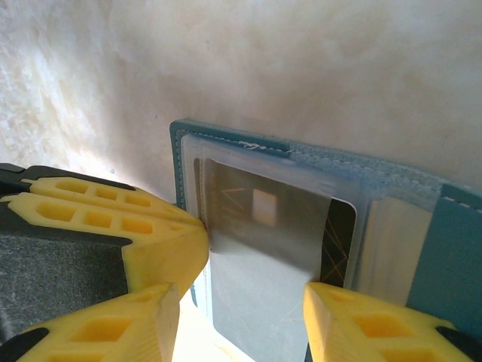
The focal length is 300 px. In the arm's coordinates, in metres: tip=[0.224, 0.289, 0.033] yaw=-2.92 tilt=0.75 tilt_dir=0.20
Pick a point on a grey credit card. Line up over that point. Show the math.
Grey credit card: at (287, 248)
Going straight down, the gripper lands at: (279, 265)
Gap right in the image ~ 0.002 m
Gap up in the image ~ 0.009 m
Image right, in the arm's axes = (cos(yaw), sin(yaw)) = (cos(-2.92), sin(-2.92)) = (-0.976, -0.220)
Image up, in the arm's axes = (-sin(yaw), cos(yaw)) = (0.220, -0.976)
Move = gap right * image right + gap up * image up = 0.002 * (-0.976, -0.220) + 0.009 * (0.220, -0.976) = (0.000, -0.009) m
Goal = tip + move = (0.224, 0.289) + (0.000, -0.009) = (0.224, 0.280) m
Length of the move = sqrt(0.000**2 + (-0.009)**2) = 0.009 m
Lined up to begin with (within 0.02 m)? 0.009 < 0.02, so yes
